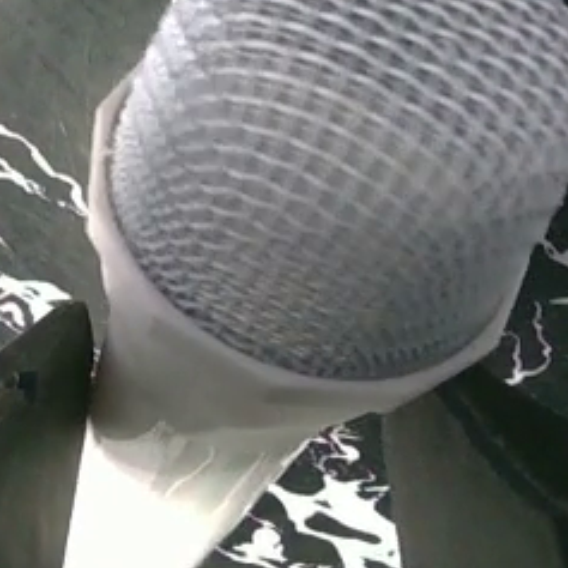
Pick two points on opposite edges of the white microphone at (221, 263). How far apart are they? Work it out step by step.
True size ≈ 4.4 cm
Edge pixels: (90, 204), (457, 370)
Size in the image = √((457 - 90)² + (370 - 204)²) = 403 px
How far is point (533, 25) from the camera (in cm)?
9.1
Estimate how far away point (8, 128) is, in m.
0.153
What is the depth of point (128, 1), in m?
0.128
